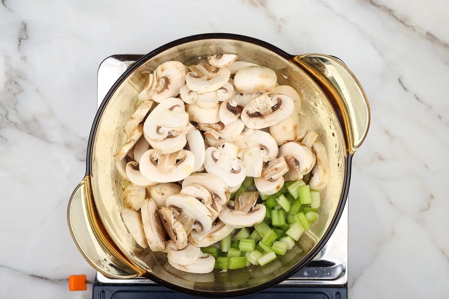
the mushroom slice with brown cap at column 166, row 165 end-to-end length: 5 centimetres
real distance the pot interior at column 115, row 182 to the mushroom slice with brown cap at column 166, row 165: 6 centimetres
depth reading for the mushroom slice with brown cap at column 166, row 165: 46 centimetres
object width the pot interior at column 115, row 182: 24 centimetres
